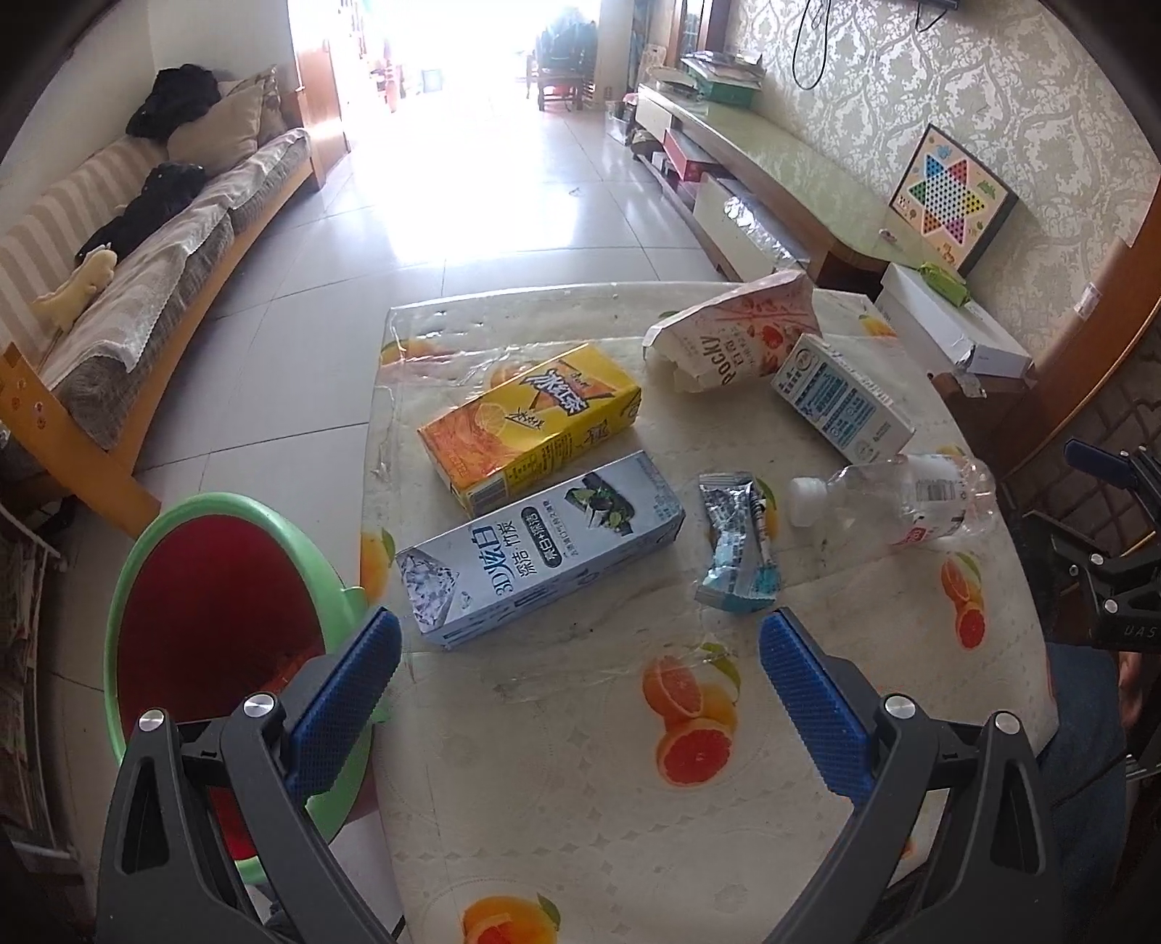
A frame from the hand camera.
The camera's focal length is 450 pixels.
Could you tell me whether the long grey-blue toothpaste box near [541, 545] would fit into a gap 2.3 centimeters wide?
no
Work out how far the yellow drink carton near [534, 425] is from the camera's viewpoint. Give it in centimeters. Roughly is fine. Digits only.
26
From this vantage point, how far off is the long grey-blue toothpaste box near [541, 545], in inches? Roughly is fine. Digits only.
9
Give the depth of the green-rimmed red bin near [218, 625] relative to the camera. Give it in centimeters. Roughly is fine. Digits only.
28
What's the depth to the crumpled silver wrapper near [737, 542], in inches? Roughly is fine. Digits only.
9
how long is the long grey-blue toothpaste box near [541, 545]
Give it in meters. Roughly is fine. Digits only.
0.15
